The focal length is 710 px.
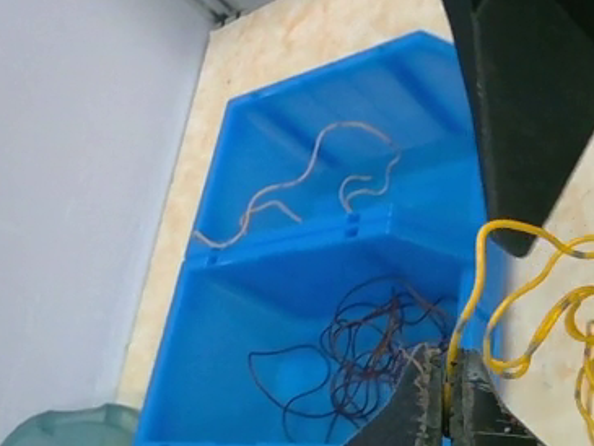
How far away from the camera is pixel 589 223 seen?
46.4 cm

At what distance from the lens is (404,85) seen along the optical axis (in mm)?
546

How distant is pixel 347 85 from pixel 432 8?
189 mm

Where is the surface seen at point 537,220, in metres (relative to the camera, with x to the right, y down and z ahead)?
(0.070, -0.001, 0.196)

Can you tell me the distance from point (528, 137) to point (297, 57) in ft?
2.134

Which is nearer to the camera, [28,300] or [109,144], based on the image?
[28,300]

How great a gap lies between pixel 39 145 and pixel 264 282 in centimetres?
37.2

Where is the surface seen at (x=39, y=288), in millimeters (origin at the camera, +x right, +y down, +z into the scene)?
(-253, 69, 777)

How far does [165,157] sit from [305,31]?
237mm

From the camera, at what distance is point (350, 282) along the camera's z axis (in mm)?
520

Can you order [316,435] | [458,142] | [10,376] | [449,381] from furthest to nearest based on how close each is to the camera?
1. [10,376]
2. [458,142]
3. [316,435]
4. [449,381]

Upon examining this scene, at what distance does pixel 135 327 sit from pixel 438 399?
0.717m

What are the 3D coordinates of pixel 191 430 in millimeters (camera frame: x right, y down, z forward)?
(-76, 154, 536)

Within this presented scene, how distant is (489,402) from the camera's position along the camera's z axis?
0.362 ft

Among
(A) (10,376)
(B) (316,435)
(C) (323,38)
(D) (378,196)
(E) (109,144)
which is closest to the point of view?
(B) (316,435)

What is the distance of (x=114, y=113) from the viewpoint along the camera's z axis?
890 mm

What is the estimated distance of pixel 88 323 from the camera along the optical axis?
804 mm

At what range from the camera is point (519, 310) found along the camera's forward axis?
1.555 ft

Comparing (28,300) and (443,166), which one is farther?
(28,300)

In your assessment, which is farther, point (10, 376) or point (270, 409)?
point (10, 376)

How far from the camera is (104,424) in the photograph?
0.613 m

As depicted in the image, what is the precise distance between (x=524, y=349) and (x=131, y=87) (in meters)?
0.625

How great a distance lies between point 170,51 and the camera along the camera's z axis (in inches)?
38.40
